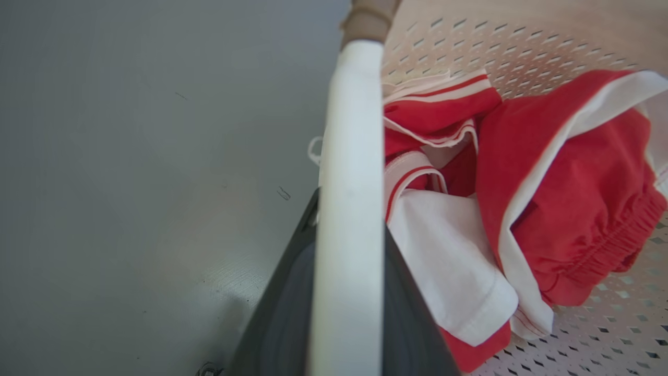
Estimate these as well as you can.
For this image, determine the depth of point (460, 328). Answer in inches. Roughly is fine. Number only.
5

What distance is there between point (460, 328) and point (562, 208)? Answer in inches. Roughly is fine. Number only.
3

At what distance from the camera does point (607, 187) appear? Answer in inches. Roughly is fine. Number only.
5

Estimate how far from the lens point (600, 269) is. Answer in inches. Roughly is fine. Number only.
5

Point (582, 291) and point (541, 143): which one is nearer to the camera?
point (541, 143)

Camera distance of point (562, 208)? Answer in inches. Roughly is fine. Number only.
5

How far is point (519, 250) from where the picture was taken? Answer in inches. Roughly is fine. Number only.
5

